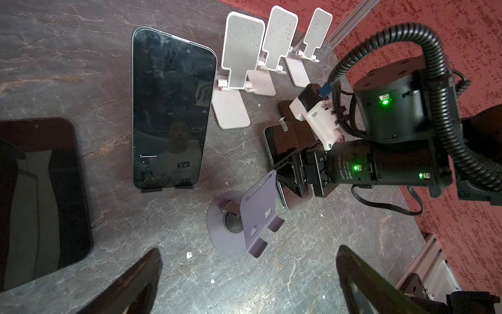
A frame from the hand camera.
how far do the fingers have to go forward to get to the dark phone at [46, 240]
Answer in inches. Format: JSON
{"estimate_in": 2.2}
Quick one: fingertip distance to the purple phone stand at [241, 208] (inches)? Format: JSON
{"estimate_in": 2.8}
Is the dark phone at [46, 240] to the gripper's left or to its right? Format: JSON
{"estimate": "left"}
